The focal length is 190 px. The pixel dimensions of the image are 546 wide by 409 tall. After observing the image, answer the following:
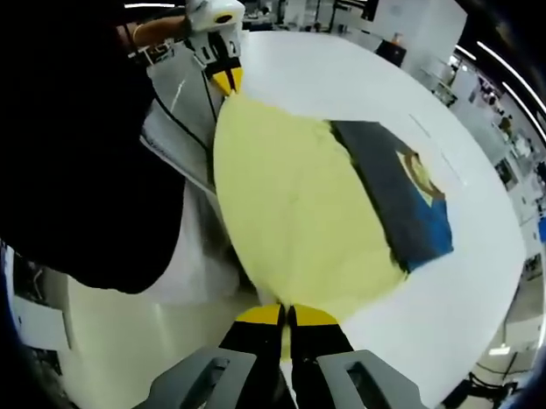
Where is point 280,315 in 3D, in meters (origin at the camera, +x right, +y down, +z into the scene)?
(0.004, 0.064, 0.093)

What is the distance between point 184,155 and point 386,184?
0.298 m

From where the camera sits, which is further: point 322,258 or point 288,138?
point 288,138

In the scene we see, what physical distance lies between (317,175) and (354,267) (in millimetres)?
132

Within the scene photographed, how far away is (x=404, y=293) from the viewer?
19.4cm

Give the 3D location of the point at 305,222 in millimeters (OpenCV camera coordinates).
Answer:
(37, 20, 211)

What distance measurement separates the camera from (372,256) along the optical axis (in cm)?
20.0

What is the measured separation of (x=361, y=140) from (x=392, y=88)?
56.6 centimetres

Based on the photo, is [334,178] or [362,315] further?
[334,178]

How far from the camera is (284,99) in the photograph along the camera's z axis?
402mm

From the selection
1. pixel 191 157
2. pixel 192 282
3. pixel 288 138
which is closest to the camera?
pixel 191 157

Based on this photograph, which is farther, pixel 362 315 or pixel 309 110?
pixel 309 110

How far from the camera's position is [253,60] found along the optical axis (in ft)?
1.886

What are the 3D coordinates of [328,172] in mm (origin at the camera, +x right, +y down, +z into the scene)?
(79, -46, 258)

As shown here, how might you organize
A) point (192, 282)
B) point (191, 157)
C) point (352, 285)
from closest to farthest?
point (352, 285)
point (191, 157)
point (192, 282)

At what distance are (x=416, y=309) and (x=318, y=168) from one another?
0.264 m

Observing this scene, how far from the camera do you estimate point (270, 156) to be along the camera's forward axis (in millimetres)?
254

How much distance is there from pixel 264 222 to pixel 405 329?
9.86 inches

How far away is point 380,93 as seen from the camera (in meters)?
0.493

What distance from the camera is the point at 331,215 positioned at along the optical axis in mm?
223

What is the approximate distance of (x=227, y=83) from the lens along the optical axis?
0.233m

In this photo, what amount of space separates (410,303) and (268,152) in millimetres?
305

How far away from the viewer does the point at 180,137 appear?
7.73 inches
